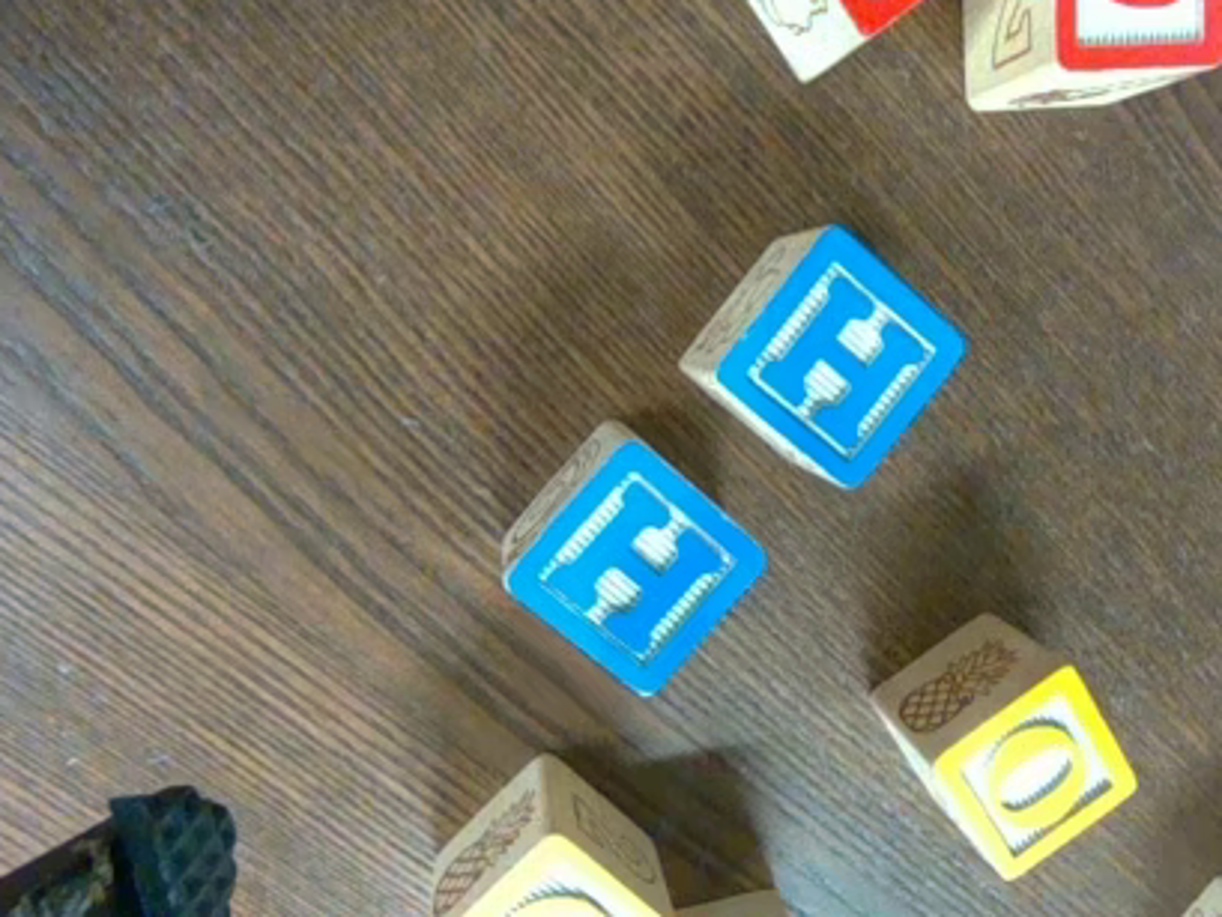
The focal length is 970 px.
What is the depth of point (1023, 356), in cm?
18.7
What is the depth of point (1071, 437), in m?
0.193
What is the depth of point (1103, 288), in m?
0.188
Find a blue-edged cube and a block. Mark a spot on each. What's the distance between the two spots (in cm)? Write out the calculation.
Blue-edged cube: at (631, 563), depth ~ 14.8 cm
Block: at (823, 356), depth ~ 14.8 cm
Difference across the image ~ 4.3 cm
Depth difference = 14.8 - 14.8 = 0.0 cm
Total distance = sqrt(difference across the image**2 + depth difference**2) = sqrt(4.3**2 + 0.0**2) = 4.3 cm
